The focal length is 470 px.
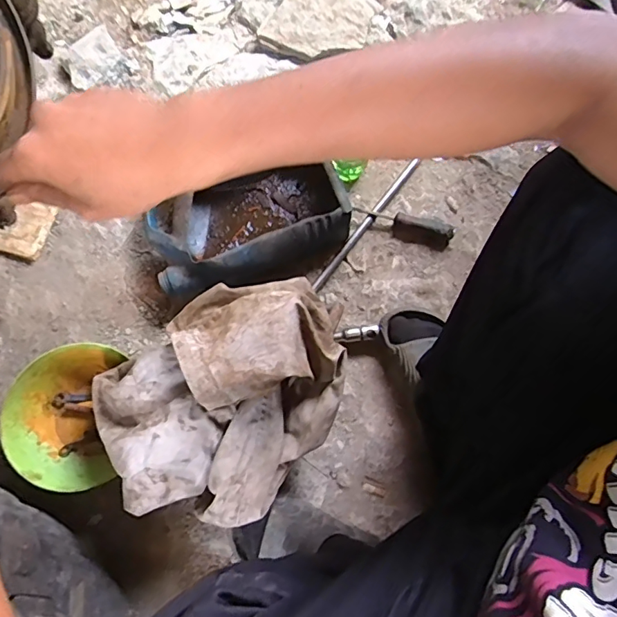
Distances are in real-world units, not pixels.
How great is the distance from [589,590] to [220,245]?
674 mm

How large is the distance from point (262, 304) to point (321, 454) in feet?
0.865

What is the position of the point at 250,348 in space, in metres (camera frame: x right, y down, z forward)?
(-0.067, 0.047, 0.540)

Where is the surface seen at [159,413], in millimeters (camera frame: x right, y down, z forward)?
(-174, 123, 547)

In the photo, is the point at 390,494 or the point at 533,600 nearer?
the point at 533,600

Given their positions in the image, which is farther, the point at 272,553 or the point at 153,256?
the point at 153,256

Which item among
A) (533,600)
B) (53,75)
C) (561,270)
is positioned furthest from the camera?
(53,75)

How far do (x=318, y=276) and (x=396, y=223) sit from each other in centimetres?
15.5

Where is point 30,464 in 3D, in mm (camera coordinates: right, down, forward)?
(-380, 213, 641)

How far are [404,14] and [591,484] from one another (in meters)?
0.926

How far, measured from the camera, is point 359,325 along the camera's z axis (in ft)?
2.415

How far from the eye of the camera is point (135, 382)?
0.574 metres

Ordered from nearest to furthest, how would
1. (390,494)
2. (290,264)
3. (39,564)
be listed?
(39,564) < (390,494) < (290,264)

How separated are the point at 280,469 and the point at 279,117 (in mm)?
462

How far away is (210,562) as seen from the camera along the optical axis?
66.7 cm

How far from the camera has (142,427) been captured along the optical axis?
1.795 feet

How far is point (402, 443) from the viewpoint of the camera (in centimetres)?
69.1

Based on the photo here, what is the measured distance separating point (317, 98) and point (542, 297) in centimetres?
20.6

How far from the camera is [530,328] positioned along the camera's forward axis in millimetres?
349

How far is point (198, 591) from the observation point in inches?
12.41

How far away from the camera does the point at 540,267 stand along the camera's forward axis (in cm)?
32.6

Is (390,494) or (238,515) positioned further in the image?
(390,494)

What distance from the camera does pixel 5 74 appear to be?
324mm
